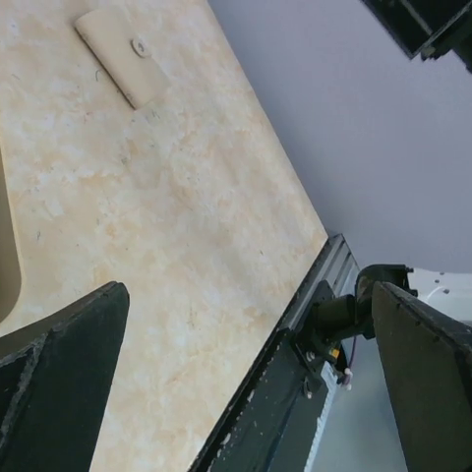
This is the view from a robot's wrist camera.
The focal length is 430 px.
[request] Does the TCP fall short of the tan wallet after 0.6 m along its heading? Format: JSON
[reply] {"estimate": false}
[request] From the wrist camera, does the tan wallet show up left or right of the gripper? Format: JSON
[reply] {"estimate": "left"}
